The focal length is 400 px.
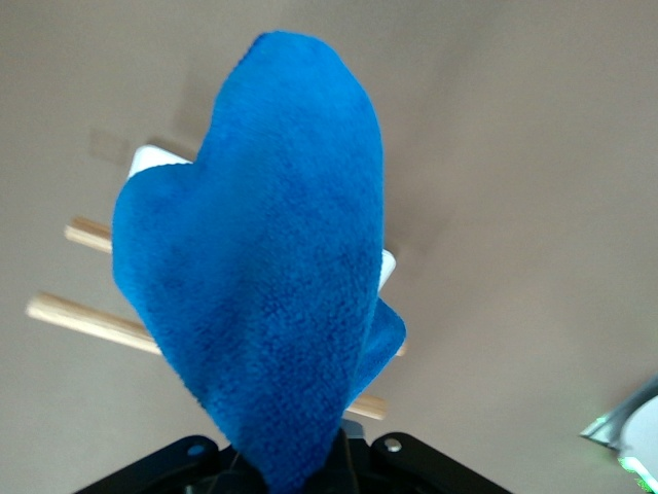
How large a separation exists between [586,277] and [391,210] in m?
0.221

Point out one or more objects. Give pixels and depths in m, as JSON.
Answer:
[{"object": "towel", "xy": [257, 278], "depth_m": 0.135}]

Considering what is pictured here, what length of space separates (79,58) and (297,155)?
0.241 meters

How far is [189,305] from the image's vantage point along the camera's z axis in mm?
134

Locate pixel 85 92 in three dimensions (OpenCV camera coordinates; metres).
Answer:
(-0.185, -0.120, 0.297)

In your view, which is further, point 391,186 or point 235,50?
point 391,186

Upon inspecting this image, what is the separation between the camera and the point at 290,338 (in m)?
0.124

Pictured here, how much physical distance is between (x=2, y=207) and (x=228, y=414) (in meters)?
0.348

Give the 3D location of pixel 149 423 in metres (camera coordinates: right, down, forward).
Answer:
(-0.216, 0.203, 0.468)

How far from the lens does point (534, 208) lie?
1.193ft

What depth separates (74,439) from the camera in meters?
0.475

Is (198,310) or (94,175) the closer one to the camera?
(198,310)

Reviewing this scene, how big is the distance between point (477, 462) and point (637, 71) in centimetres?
48.8

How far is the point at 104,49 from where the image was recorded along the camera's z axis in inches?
11.19

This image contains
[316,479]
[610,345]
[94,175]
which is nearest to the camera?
[316,479]

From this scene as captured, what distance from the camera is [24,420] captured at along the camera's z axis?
45.4 centimetres

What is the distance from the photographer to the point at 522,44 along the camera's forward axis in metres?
0.298

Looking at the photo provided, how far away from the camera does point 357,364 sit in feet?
0.404
